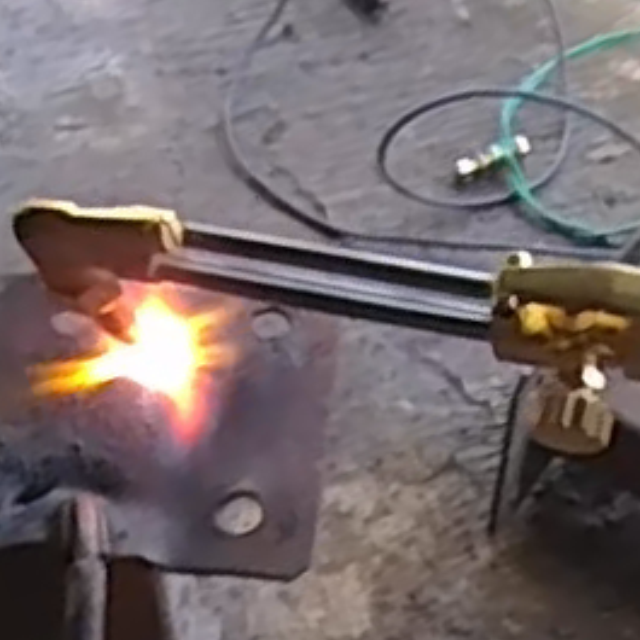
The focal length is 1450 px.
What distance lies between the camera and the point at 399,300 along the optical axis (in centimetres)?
43.8

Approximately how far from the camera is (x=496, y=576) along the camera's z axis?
76.0 cm

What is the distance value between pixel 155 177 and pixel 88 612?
511 mm

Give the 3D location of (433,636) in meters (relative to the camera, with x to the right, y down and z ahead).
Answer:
(0.058, 0.162, 0.735)

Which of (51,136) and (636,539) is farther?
(51,136)

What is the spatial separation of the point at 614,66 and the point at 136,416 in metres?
0.61

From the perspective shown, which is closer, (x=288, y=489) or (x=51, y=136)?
(x=288, y=489)

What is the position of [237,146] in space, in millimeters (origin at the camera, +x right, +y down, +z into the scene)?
(-54, -116, 988)

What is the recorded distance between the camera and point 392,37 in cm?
105.3

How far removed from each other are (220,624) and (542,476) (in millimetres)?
204

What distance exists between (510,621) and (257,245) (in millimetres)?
353

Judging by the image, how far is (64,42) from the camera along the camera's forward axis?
41.40 inches

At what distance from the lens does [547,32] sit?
40.67 inches

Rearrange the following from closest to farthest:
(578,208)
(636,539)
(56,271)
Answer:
(56,271) < (636,539) < (578,208)

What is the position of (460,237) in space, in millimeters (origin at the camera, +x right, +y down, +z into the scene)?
(89, -52, 923)

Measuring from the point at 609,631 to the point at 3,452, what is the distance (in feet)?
1.17

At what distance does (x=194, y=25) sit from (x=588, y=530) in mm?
489

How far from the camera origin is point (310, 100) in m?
1.01

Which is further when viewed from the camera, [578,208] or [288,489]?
[578,208]

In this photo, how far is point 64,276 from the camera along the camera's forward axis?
0.48 meters

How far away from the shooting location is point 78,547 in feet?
1.57

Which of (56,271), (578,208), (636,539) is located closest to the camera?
(56,271)

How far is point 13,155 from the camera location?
97.4cm
